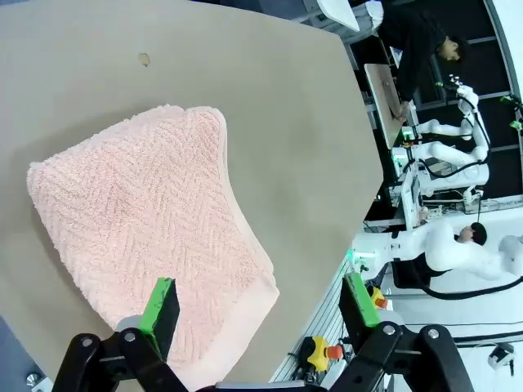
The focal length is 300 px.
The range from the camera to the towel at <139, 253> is 0.249 m.
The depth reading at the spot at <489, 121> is 3.399 m.
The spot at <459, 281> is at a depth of 2.779 m.
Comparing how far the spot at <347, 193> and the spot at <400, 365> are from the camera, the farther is the spot at <347, 193>.
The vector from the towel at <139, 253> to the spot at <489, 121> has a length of 4.910 m.
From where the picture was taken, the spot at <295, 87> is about 0.607 m away.
